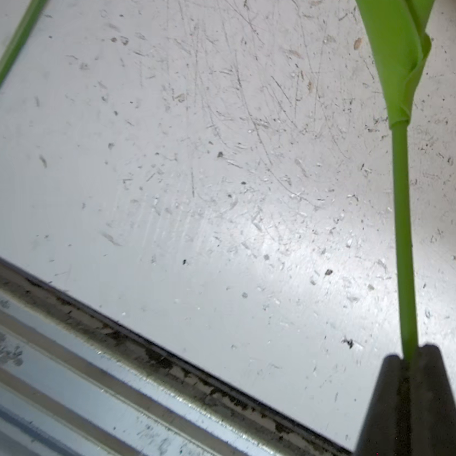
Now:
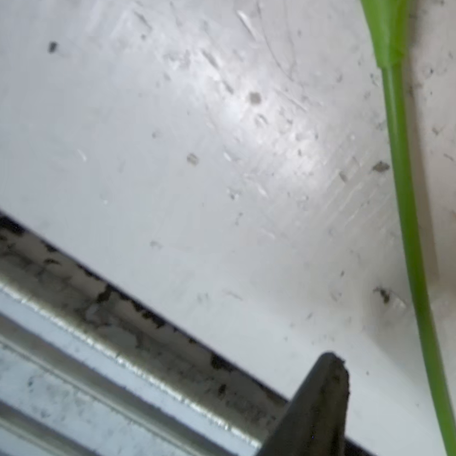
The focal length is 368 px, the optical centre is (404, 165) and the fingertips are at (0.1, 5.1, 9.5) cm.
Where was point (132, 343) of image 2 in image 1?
[230, 416]
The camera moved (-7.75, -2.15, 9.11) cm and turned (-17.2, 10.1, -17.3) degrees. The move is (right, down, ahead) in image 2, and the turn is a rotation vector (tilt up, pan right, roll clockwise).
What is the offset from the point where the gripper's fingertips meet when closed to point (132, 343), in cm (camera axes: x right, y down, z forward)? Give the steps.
Match in image 1: (230, 416)
Lens distortion: small, but non-square pixels can throw off triangulation
Depth by eye ≈ 11.9 cm
Right of the camera ≈ -8.9 cm
Down from the camera ≈ 5.4 cm
From the fingertips = (right, down, depth) - fingertips = (-8.9, 5.4, 11.9) - (0.1, 5.1, 9.5) = (-9.0, 0.3, 2.4) cm
Would the fingertips close on that exact spot? no
